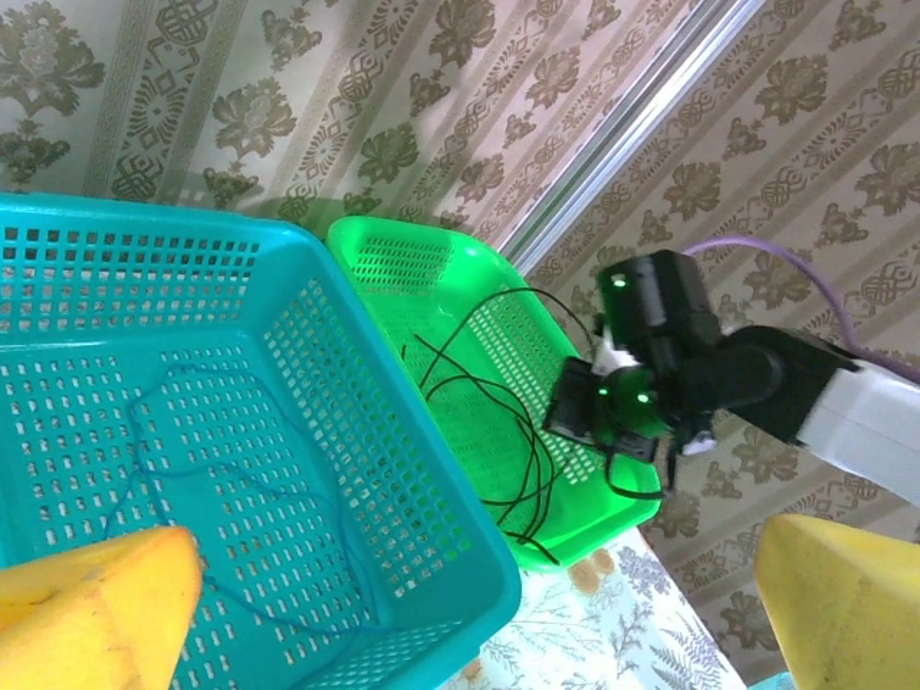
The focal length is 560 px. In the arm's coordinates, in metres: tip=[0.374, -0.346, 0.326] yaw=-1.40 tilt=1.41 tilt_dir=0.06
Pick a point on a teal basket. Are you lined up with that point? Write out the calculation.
Teal basket: pixel (174, 308)
Where the gripper would land if it went straight down: below the picture
Gap right in the picture: about -0.107 m
Gap up in the picture: about 0.315 m
Picture right, in the arm's axes = (cos(yaw), sin(yaw)) = (cos(-1.40), sin(-1.40)) = (0.170, -0.985)
Picture up, in the arm's axes = (-sin(yaw), cos(yaw)) = (0.985, 0.170)
Move = gap right * picture right + gap up * picture up = -0.107 * (0.170, -0.985) + 0.315 * (0.985, 0.170) = (0.292, 0.159) m
Goal = tip + move = (0.374, -0.346) + (0.292, 0.159) = (0.666, -0.187) m
Length of the move = sqrt(0.292^2 + 0.159^2) = 0.332 m
Lined up (within 0.02 m)? 0.332 >= 0.02, so no
